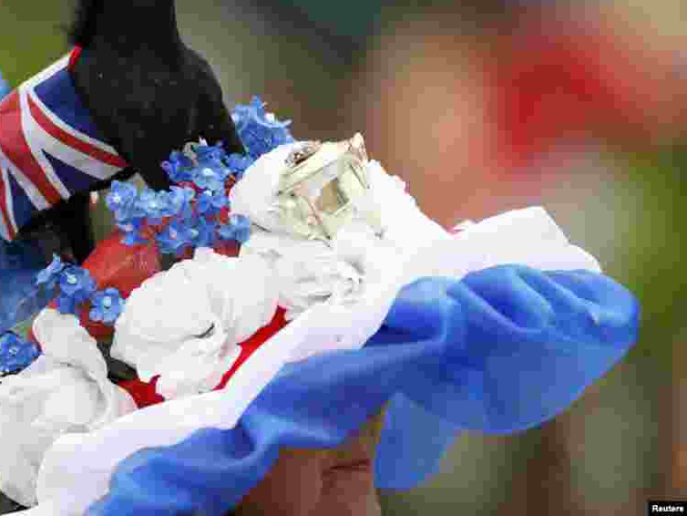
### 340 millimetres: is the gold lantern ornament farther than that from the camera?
yes

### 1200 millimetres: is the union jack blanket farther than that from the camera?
no

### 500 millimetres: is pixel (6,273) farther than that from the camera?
yes

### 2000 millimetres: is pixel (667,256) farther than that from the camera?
no

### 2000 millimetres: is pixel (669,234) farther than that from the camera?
no

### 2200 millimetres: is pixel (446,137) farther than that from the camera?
no

